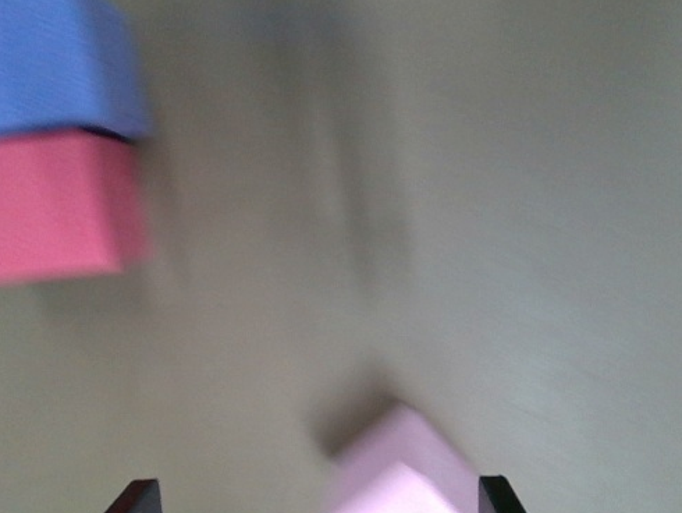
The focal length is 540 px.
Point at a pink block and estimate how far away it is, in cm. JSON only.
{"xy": [45, 204], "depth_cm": 22.7}
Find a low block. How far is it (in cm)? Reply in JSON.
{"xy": [34, 46], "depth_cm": 21.4}
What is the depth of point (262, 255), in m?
0.292
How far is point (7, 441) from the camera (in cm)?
32.9
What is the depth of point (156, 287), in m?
0.300
